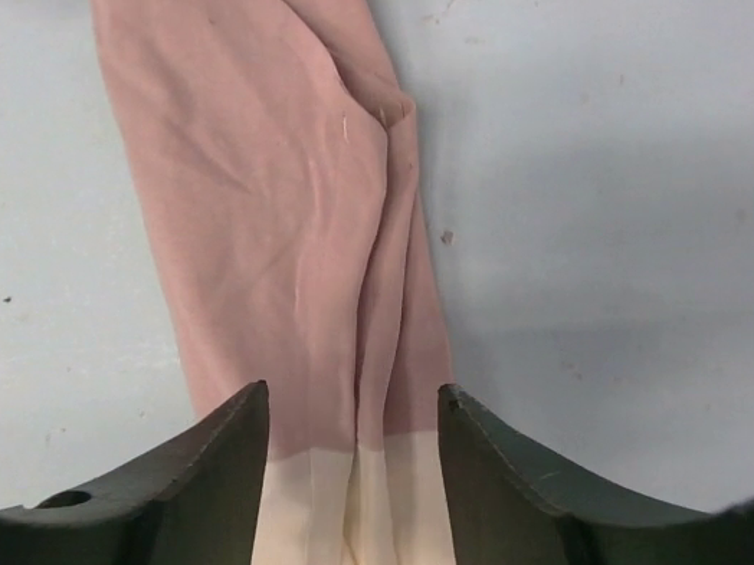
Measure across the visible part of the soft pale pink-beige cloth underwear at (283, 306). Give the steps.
Physical size ≈ 8.6 cm
Endpoints: (177, 335), (431, 266)
Apparent size = √((431 - 177)² + (335 - 266)²) = 263 px
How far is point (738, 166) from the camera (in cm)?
16.5
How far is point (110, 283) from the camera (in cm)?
19.8
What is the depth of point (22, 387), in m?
0.211
